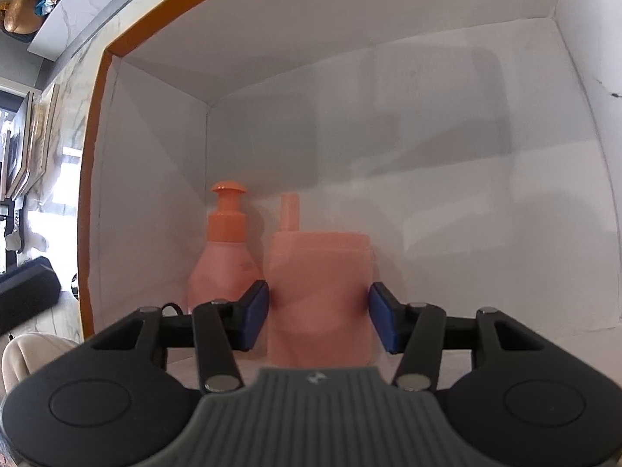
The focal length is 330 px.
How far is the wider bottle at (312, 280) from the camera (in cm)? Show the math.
Physical span ~ 4.6 cm
Edges: (267, 281), (373, 279)
Span in the image = sqrt((373 - 267)**2 + (281 - 279)**2) = 106 px
Depth = focal length * physical span / span in the image = 330 * 4.6 / 106 = 14.3 cm
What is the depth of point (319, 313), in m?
0.130
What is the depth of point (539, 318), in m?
0.146
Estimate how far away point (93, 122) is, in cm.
15.4
